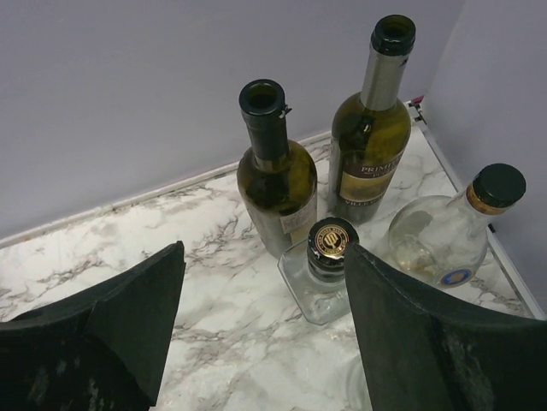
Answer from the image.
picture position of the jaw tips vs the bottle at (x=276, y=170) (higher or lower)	Lower.
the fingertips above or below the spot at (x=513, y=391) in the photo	Above.
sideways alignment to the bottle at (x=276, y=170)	0.7 centimetres to the right.
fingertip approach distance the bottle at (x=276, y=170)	11.7 centimetres.
